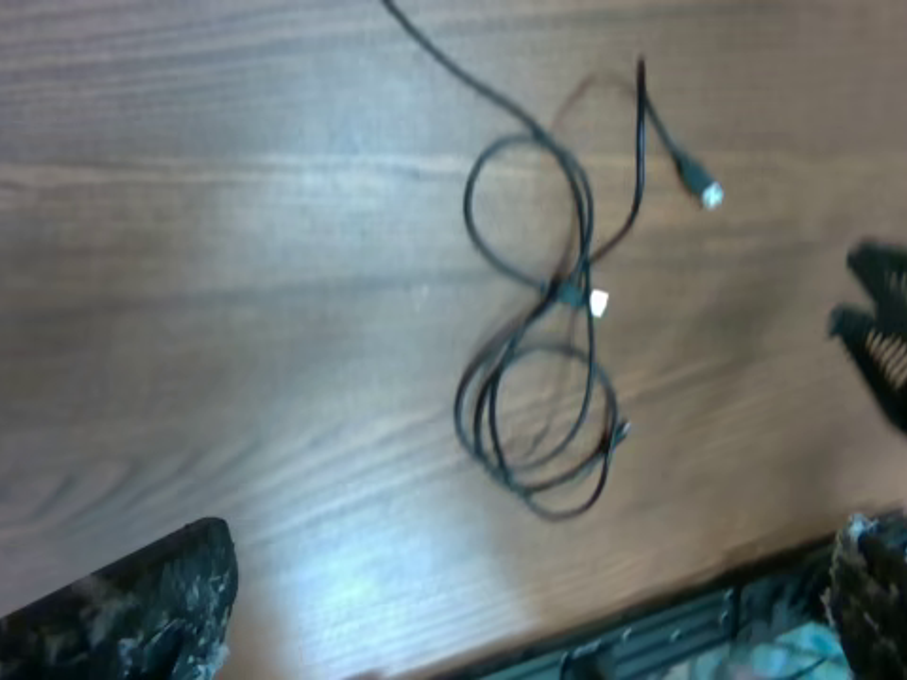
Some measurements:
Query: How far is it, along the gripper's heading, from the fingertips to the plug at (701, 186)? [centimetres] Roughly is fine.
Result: 41 centimetres
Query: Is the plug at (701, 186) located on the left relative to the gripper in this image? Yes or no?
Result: No
